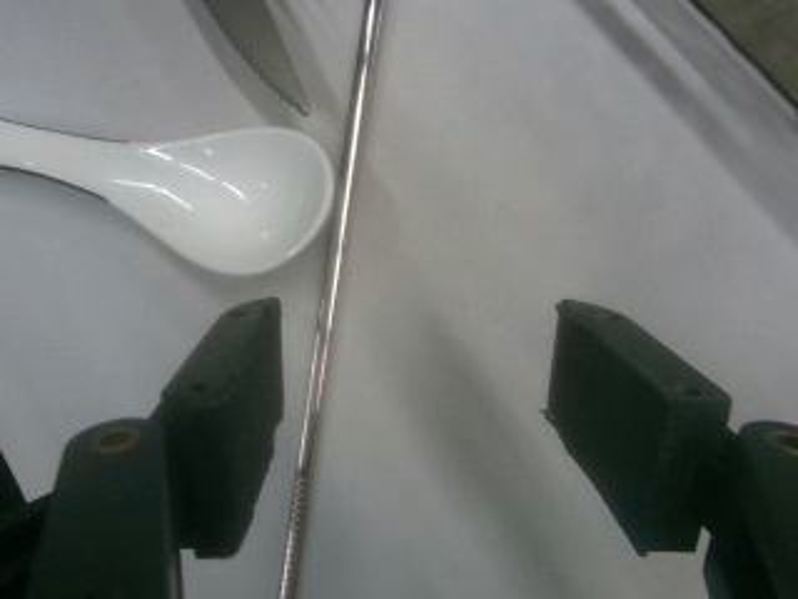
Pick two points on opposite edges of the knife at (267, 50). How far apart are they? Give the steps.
True size ≈ 1.1 cm
Opposite edges: (247, 64), (280, 42)
Apparent size = √((280 − 247)² + (64 − 42)²) = 40 px
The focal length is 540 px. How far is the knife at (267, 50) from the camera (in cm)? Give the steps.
Depth = focal length × true size ÷ apparent size = 540 × 1.1 ÷ 40 = 14.8 cm
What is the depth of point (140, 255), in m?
0.16
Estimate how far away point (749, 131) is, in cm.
15.2
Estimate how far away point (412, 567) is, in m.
0.14
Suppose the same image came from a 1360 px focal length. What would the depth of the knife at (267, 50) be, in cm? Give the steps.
Depth = focal length × true size ÷ apparent size = 1360 × 1.1 ÷ 40 = 37.4 cm
